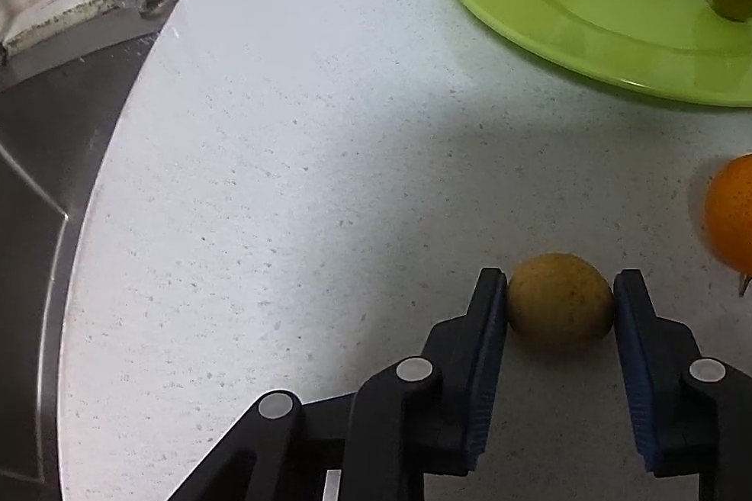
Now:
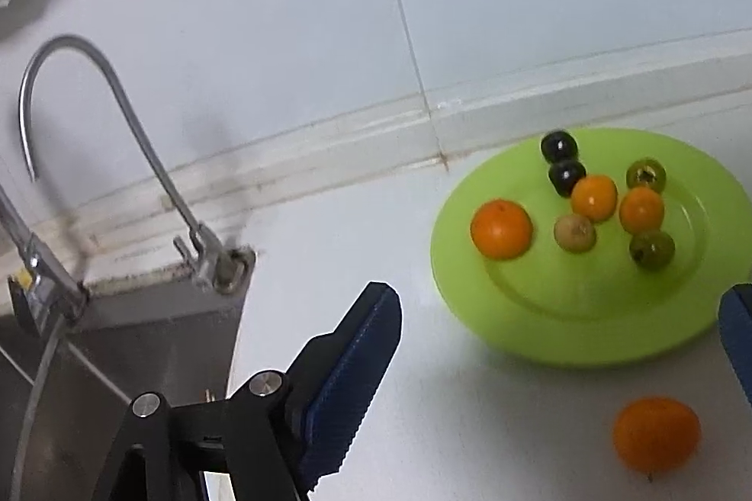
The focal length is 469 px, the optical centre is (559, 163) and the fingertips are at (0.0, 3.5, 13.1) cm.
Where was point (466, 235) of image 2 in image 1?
out of view
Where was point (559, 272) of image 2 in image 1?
out of view
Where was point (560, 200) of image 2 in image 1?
out of view
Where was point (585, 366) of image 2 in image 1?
[639, 90]
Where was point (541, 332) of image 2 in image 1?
[584, 44]
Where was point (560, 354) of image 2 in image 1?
[609, 71]
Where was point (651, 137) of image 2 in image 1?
out of view
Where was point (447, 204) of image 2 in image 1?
out of view
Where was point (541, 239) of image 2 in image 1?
out of view
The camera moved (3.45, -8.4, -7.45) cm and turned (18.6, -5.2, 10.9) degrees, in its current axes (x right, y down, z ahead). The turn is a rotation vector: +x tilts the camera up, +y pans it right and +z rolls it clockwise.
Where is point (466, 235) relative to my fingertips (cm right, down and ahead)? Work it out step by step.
Match in image 1: out of view, so can't triangulate
Depth by eye ~ 31.2 cm
Right of the camera ~ -6.3 cm
Down from the camera ~ 4.9 cm
From the fingertips = (right, down, depth) - fingertips = (-6.3, 4.9, 31.2) - (0.0, 3.5, 13.1) = (-6.3, 1.4, 18.1) cm
Would the fingertips close on that exact spot? no
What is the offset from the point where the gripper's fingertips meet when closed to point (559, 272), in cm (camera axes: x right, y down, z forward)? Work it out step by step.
Match in image 1: out of view, so can't triangulate
Depth by eye ~ 29.3 cm
Right of the camera = (x - centre x) * depth / focal length = (559 - 559) * 29.3 / 469 = 0.0 cm
Down from the camera = (y - centre y) * depth / focal length = (272 - 163) * 29.3 / 469 = 6.8 cm
From the fingertips = (right, down, depth) - fingertips = (0.0, 6.8, 29.3) - (0.0, 3.5, 13.1) = (0.0, 3.3, 16.2) cm
Would the fingertips close on that exact spot? no
